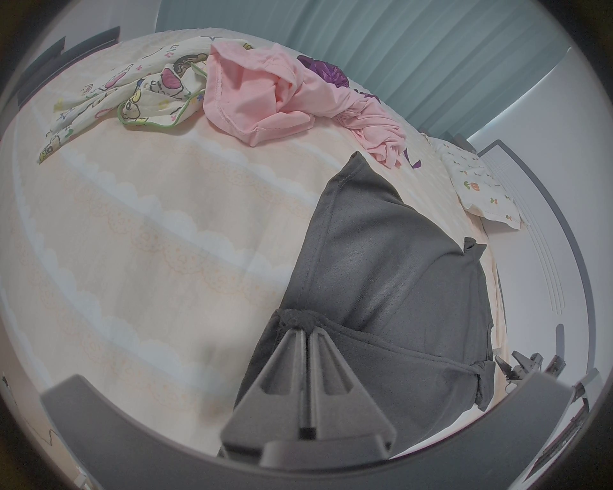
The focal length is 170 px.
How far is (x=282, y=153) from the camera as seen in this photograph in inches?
6.21

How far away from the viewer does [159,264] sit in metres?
0.080

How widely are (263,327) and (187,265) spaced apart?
60mm

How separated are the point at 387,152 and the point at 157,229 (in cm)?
31.8

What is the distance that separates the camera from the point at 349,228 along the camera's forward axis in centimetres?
14.5

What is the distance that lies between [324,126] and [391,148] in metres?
0.120

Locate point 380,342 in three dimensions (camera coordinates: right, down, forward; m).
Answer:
(0.061, 0.079, 0.115)

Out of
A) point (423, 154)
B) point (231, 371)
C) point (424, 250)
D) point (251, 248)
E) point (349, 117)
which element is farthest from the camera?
point (423, 154)

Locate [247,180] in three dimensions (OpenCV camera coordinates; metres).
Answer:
(-0.048, -0.053, 0.127)

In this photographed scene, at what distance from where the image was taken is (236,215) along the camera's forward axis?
0.114 m

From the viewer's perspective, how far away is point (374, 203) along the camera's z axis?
6.72 inches

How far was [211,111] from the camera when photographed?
0.117 metres

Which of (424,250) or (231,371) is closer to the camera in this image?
(231,371)

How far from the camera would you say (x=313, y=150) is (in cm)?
18.2

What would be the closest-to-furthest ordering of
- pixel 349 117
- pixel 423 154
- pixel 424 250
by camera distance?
1. pixel 424 250
2. pixel 349 117
3. pixel 423 154

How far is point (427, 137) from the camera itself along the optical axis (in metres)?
0.795

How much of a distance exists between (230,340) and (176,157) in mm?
145

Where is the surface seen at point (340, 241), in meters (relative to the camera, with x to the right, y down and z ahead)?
(0.029, -0.003, 0.137)

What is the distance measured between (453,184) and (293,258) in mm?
821

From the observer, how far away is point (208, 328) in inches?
3.19

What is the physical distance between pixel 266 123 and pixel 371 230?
5.74 inches

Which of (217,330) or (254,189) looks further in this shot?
(254,189)

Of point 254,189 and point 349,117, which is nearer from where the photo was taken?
point 254,189
